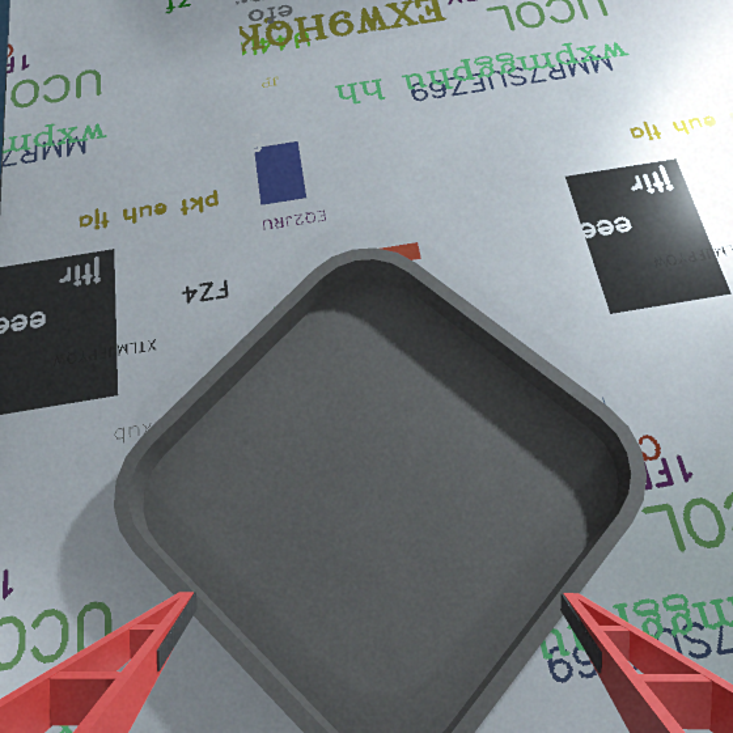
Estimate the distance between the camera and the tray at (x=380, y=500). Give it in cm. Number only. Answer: 33
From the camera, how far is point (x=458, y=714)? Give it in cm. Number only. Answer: 29
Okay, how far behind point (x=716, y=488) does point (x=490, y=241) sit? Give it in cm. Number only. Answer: 6
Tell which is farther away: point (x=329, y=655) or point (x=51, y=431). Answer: point (x=51, y=431)
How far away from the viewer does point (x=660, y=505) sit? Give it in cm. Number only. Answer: 32
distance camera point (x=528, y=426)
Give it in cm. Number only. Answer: 34
